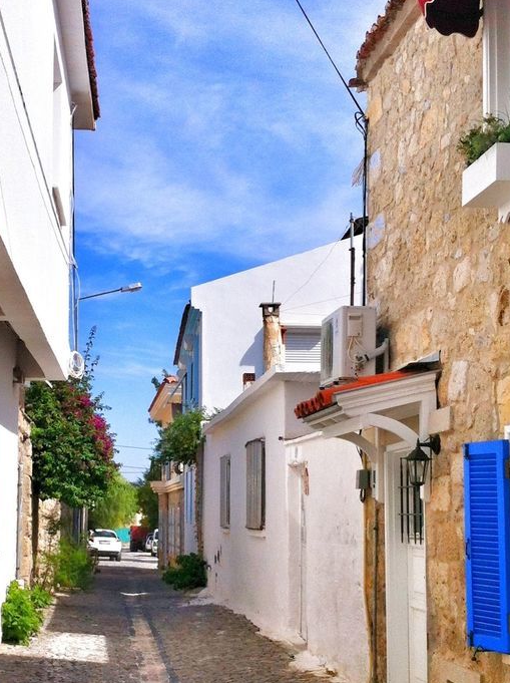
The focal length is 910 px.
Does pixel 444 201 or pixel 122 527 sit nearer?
pixel 444 201

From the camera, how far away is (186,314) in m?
27.0

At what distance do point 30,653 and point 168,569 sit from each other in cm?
1239

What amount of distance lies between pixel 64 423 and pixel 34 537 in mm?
1873

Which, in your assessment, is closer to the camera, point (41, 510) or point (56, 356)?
point (56, 356)

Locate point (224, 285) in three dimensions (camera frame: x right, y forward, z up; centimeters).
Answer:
(-81, 2433, 144)

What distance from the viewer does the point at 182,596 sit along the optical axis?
17.8 metres

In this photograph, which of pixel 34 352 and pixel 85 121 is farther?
pixel 85 121

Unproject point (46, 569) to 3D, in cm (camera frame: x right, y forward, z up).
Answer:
(-348, 1477, -380)

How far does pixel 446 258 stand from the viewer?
21.1 feet

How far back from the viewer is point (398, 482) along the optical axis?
751 cm

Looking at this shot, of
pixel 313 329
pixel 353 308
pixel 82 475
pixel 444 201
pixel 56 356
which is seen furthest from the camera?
pixel 313 329

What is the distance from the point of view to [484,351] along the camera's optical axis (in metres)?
5.71

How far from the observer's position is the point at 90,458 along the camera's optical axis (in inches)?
568

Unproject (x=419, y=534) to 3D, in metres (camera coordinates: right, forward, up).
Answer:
(1.26, 7.05, -1.49)

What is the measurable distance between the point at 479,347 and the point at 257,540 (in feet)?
26.3

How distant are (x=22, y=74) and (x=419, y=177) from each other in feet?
9.67

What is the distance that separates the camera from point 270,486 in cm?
1254

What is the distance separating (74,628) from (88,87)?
681cm

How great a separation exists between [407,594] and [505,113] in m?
3.73

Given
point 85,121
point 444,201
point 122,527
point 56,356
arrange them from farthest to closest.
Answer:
1. point 122,527
2. point 85,121
3. point 56,356
4. point 444,201

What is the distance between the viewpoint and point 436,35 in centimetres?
688

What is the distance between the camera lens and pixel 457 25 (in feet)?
19.8
